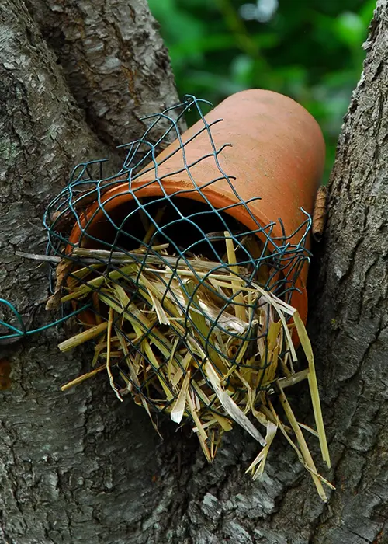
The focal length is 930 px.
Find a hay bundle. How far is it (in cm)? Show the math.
Position in the image: (196, 343)
Opposite edges: (73, 257), (327, 446)
Size in pixels = √((327 − 73)² + (446 − 257)²) = 317 px
Physical size ≈ 16.8 cm
Depth = focal length × physical size / size in pixels = 930 × 16.8 / 317 = 49.3 cm
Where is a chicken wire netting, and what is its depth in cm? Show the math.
Position in the image: (172, 275)
Opposite edges: (102, 161), (244, 406)
Size in pixels = √((244 − 102)² + (406 − 161)²) = 283 px
Physical size ≈ 15.2 cm
Depth = focal length × physical size / size in pixels = 930 × 15.2 / 283 = 50.0 cm
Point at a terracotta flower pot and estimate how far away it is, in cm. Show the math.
Position in the image: (251, 164)
Opposite edges: (74, 227), (323, 150)
Size in pixels = √((323 − 74)² + (227 − 150)²) = 261 px
Physical size ≈ 14.4 cm
Depth = focal length × physical size / size in pixels = 930 × 14.4 / 261 = 51.3 cm
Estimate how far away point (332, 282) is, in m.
0.506
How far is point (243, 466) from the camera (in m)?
0.557
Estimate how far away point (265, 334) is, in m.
0.476
